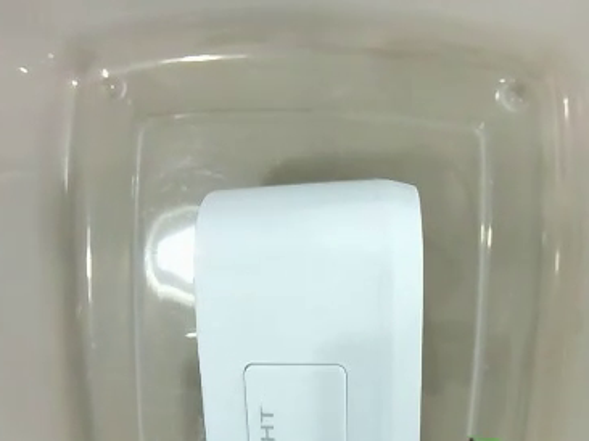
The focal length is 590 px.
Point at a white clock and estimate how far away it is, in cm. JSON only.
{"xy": [313, 316], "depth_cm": 11.7}
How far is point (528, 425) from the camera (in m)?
0.195
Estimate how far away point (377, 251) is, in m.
0.113
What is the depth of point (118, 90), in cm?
18.0
